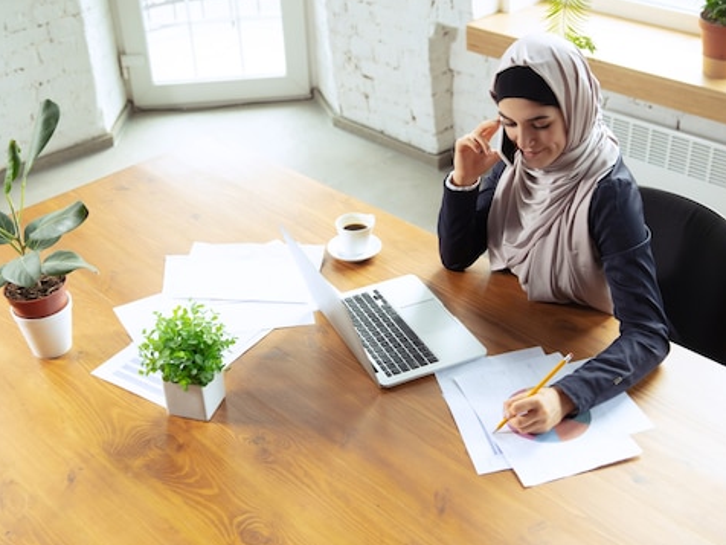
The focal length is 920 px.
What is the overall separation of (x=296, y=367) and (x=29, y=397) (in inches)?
19.0

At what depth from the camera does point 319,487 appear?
143 centimetres

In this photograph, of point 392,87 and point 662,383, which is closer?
point 662,383

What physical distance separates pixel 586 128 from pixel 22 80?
296cm

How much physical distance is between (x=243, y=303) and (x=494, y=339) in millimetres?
526

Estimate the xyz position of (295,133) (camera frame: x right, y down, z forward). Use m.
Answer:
(-0.32, -0.66, 4.41)

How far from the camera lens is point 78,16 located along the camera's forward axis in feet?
13.2

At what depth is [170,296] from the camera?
192 centimetres

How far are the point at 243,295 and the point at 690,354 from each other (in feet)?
2.90

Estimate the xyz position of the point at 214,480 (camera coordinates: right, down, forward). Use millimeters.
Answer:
(-236, 329, 1460)

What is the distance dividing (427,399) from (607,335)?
1.24 ft

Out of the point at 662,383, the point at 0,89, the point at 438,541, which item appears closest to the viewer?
the point at 438,541

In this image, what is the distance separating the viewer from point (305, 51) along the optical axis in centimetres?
461

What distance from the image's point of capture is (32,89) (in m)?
4.00

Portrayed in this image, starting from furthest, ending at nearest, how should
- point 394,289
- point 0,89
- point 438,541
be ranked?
point 0,89 > point 394,289 > point 438,541

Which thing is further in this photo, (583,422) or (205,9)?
(205,9)

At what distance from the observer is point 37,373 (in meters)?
1.73

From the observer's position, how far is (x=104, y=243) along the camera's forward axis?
6.94 ft

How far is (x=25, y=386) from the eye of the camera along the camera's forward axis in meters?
1.69

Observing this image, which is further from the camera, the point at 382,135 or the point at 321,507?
the point at 382,135

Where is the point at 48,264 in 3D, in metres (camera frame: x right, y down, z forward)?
(-0.57, -0.01, 1.66)

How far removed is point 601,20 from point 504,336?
2.10m

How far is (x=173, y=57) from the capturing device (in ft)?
15.2
